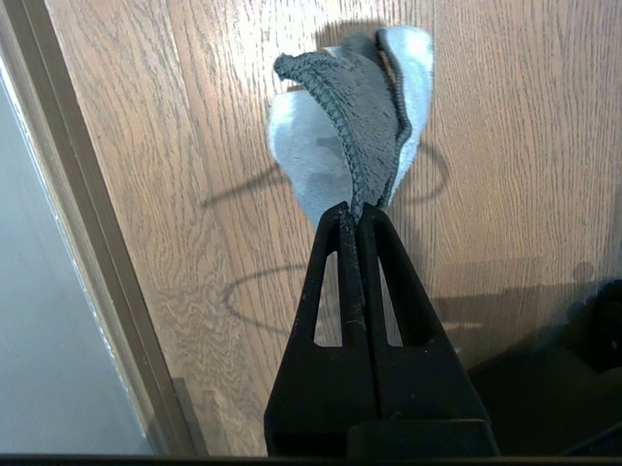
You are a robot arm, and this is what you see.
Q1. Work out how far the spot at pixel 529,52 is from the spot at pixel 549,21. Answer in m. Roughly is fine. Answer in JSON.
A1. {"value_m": 0.03}

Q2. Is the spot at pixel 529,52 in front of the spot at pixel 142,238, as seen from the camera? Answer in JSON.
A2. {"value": true}

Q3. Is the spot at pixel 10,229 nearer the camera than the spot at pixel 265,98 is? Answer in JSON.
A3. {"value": true}

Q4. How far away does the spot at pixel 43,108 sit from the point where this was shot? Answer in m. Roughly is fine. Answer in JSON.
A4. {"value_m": 0.39}

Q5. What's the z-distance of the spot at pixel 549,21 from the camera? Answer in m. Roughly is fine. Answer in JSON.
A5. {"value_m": 0.40}

